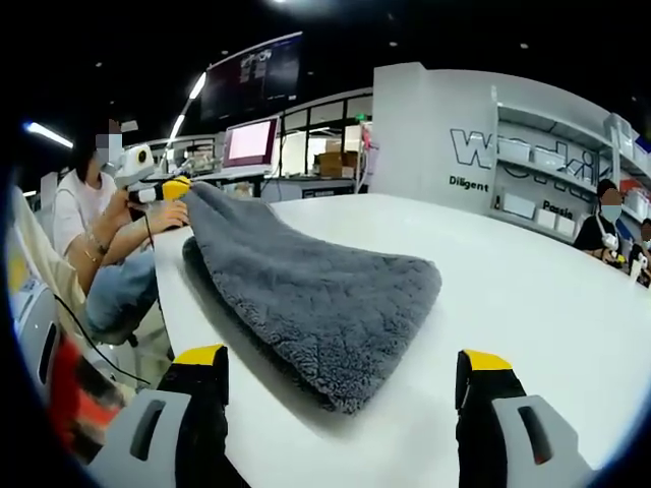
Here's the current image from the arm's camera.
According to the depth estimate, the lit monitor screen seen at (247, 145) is 84 cm from the camera.
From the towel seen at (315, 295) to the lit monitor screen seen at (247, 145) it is 94 cm.
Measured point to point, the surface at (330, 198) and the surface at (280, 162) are 475 cm apart.
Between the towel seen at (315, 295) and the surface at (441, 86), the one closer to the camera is the towel seen at (315, 295).
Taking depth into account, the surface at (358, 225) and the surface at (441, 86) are 283 cm apart.
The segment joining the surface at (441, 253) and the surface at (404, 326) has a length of 30 cm.
